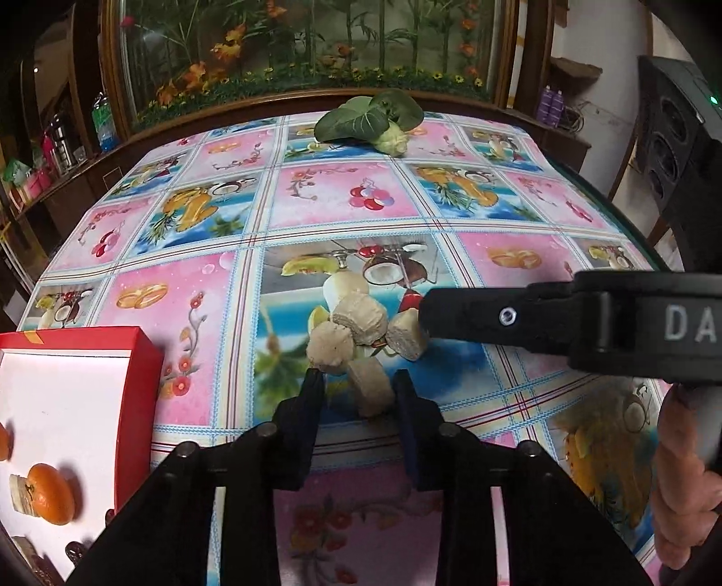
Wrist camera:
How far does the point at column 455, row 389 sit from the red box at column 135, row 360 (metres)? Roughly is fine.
roughly 0.15 metres
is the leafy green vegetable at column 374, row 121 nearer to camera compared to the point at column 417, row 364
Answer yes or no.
no
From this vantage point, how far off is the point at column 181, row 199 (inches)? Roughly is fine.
roughly 9 inches
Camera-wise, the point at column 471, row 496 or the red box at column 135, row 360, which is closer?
the point at column 471, row 496
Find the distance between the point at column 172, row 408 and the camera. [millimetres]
roughly 110 millimetres
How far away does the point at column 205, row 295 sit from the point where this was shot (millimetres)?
roughly 157 millimetres
